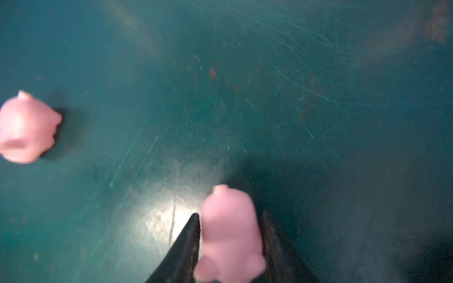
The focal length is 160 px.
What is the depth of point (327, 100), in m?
0.098
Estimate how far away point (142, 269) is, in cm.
10.7
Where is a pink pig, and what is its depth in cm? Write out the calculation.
Pixel: (232, 261)
Edges: (201, 231), (261, 238)
Apparent span = sqrt((261 - 201)**2 + (238 - 231)**2) = 60 px
Physical span ~ 3.1 cm
Distance from the camera = focal length * physical span / apparent span = 160 * 3.1 / 60 = 8.3 cm
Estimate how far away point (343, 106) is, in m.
0.096
